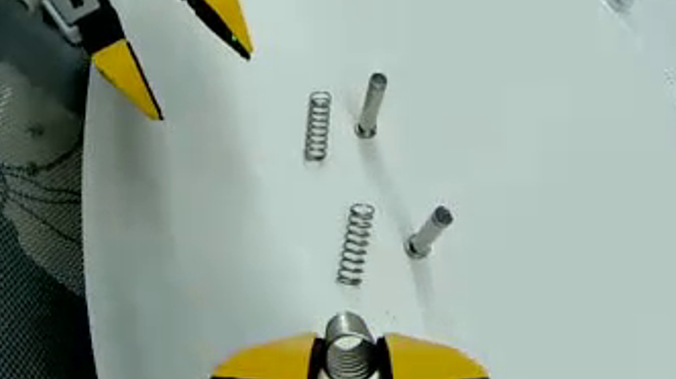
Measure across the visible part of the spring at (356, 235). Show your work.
True span: about 5.4 cm
Edges: (347, 284), (363, 204)
Apparent span = sqrt((363 - 347)^2 + (284 - 204)^2) = 82 px
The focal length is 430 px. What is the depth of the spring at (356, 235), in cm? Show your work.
Depth = focal length * true span / apparent span = 430 * 5.4 / 82 = 28.3 cm
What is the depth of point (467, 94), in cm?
34.8
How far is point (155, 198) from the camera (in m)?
0.271
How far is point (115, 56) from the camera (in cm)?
19.4
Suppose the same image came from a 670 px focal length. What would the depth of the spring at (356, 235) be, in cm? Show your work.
Depth = focal length * true span / apparent span = 670 * 5.4 / 82 = 44.1 cm
